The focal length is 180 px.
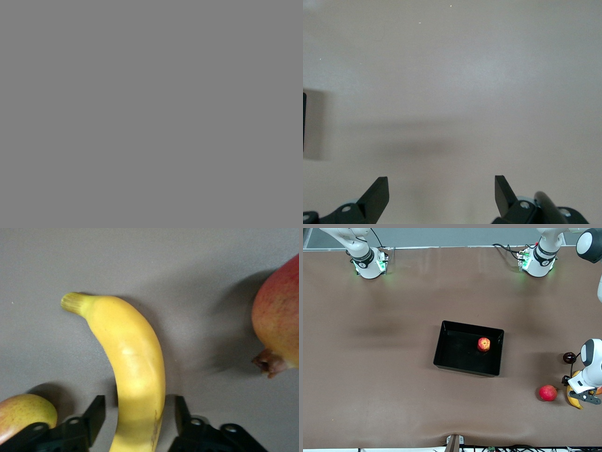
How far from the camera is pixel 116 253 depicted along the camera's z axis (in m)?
0.150

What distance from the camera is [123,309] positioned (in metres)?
0.129

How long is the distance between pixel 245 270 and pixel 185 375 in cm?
9.5

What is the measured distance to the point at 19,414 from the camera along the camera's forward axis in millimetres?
139

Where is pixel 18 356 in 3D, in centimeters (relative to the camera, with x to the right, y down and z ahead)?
(-13.2, 1.5, 17.8)

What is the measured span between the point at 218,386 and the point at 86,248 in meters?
0.162

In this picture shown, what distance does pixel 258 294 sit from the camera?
0.354ft

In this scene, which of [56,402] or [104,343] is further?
[56,402]

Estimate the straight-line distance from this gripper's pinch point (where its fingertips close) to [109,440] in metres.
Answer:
0.046

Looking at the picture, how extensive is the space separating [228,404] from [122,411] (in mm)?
88

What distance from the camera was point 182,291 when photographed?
0.477ft

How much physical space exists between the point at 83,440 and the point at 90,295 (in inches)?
4.57

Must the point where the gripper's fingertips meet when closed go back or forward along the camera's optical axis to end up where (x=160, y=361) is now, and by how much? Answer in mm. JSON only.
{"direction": "back", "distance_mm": 37}

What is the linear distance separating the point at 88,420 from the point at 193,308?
113 mm

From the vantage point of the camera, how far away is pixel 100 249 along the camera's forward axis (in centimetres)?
15.2

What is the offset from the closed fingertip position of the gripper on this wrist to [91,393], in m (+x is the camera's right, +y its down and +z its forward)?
(-0.047, -0.013, 0.007)

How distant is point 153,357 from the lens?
12.3 cm

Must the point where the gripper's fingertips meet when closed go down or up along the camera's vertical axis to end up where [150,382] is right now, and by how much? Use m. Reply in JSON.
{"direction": "up", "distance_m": 0.035}

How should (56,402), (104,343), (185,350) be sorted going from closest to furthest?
(104,343) < (185,350) < (56,402)

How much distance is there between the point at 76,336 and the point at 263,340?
148mm

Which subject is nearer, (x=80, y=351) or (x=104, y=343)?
(x=104, y=343)

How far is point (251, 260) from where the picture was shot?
134 mm

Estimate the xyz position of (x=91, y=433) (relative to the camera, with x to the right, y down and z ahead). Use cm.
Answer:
(-4.1, 6.3, 12.4)

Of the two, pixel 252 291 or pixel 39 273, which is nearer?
pixel 252 291

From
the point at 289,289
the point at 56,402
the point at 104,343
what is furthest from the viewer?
the point at 56,402

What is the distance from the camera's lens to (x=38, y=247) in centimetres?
16.0

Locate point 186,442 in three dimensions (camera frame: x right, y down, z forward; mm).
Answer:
(18, 49, 88)
